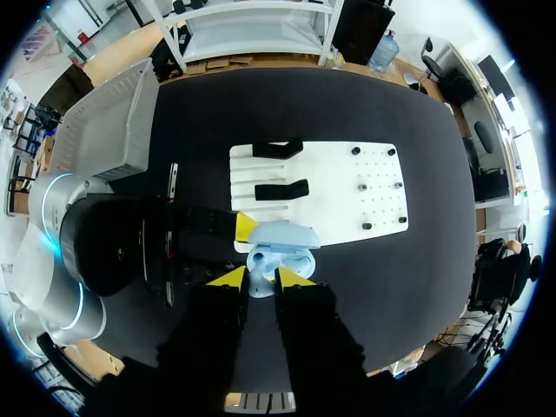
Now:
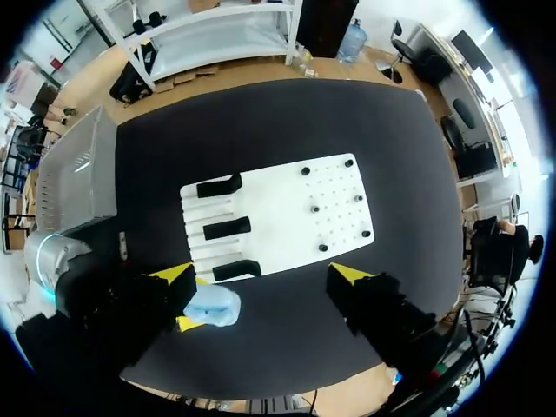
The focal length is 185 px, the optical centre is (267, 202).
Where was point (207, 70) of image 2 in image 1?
[240, 59]
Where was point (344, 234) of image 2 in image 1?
[384, 217]
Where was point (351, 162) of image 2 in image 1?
[393, 151]
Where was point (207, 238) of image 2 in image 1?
[257, 199]
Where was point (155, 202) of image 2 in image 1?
[197, 160]
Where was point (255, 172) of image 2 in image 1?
[311, 143]
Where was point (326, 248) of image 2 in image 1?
[369, 226]
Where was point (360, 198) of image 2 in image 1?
[400, 185]
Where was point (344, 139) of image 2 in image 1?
[386, 131]
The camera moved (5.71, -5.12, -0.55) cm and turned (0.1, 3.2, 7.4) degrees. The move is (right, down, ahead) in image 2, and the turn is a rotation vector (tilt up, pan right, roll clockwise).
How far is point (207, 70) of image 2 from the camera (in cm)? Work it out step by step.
Same point in image 1: (240, 59)
Lens distortion: too large to triangulate
Depth by eye ≈ 108.1 cm
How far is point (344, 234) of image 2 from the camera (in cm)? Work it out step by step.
Same point in image 1: (384, 217)
Lens distortion: too large to triangulate
Depth by eye ≈ 27.3 cm
